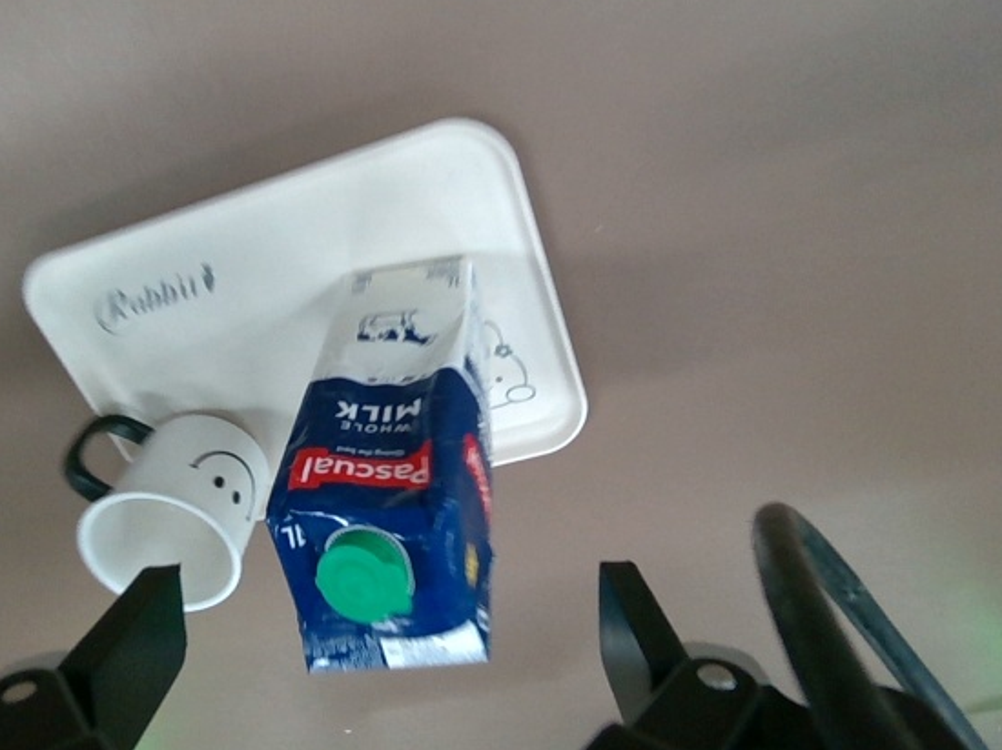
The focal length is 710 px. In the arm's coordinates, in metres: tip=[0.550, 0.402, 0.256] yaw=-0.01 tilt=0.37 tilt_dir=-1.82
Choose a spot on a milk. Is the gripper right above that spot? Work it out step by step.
Milk: at (388, 497)
Going straight down, the gripper lands at: (454, 211)
Gap right in the picture ≈ -0.011 m
Gap up in the picture ≈ -0.035 m
Picture right, in the arm's axes = (cos(yaw), sin(yaw)) = (cos(-0.01), sin(-0.01)) = (1.000, -0.010)
Picture up, in the arm's axes = (-sin(yaw), cos(yaw)) = (0.010, 1.000)
Move = gap right × picture right + gap up × picture up = -0.011 × (1.000, -0.010) + (-0.035) × (0.010, 1.000) = (-0.011, -0.035) m
New position = tip + move = (0.550, 0.402) + (-0.011, -0.035) = (0.539, 0.367) m
Distance to move = √((-0.011)² + (-0.035)²) = 0.037 m
Lined up (within 0.02 m)? 0.037 ≥ 0.02, so no
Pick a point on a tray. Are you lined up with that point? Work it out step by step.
Tray: at (214, 306)
Going straight down, the gripper lands at: (454, 211)
Gap right in the picture ≈ -0.146 m
Gap up in the picture ≈ -0.061 m
Picture right, in the arm's axes = (cos(yaw), sin(yaw)) = (cos(-0.01), sin(-0.01)) = (1.000, -0.010)
Picture up, in the arm's axes = (-sin(yaw), cos(yaw)) = (0.010, 1.000)
Move = gap right × picture right + gap up × picture up = -0.146 × (1.000, -0.010) + (-0.061) × (0.010, 1.000) = (-0.147, -0.060) m
New position = tip + move = (0.550, 0.402) + (-0.147, -0.060) = (0.403, 0.342) m
Distance to move = √((-0.147)² + (-0.060)²) = 0.159 m
Lined up (within 0.02 m)? 0.159 ≥ 0.02, so no
